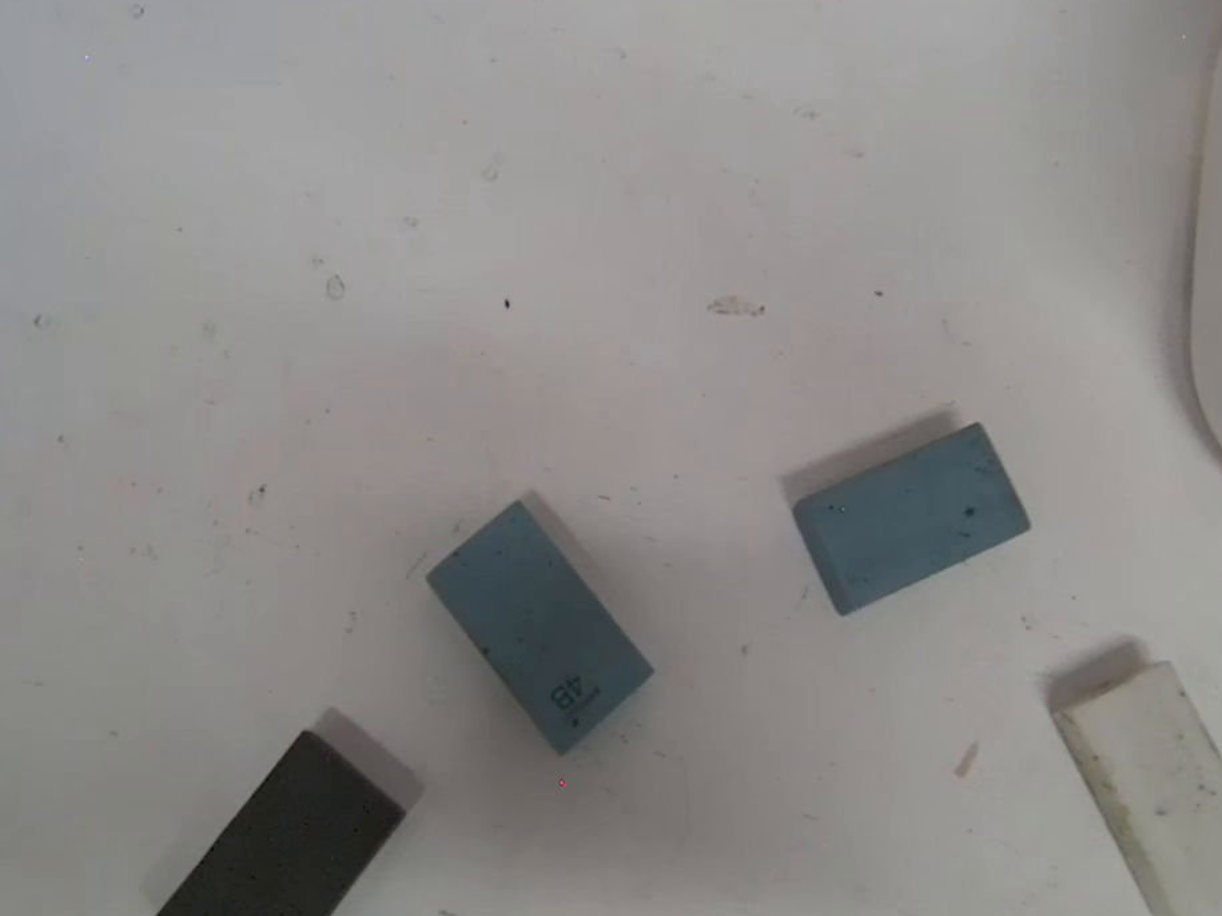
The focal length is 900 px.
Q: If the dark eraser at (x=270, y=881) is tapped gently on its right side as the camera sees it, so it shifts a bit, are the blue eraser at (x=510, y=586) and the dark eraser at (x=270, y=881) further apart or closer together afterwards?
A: Further apart
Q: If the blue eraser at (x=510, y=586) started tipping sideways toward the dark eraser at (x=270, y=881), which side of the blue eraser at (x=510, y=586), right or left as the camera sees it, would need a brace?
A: Left
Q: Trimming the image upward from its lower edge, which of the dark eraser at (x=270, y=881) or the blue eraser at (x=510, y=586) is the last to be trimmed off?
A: The blue eraser
